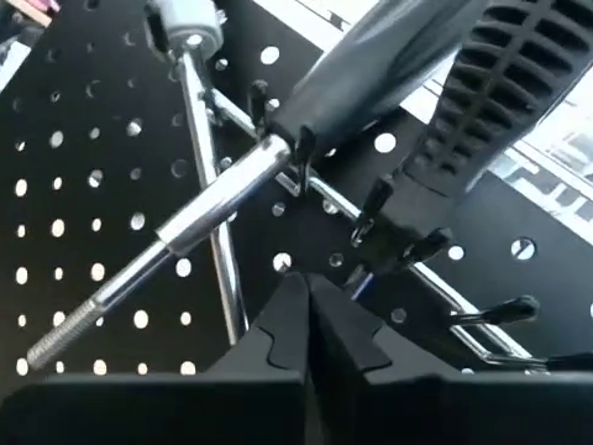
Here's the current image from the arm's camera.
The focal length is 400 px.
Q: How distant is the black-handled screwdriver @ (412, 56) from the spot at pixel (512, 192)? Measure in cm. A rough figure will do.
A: ~5 cm
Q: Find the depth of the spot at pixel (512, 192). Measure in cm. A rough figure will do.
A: Approximately 12 cm.
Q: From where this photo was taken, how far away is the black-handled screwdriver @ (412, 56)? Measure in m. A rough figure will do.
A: Estimated at 0.11 m.
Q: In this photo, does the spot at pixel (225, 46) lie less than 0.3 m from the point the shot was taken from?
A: Yes.
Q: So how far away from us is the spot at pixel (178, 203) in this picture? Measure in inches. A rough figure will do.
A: The depth is 6 in.
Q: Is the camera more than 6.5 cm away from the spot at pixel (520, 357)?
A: Yes.
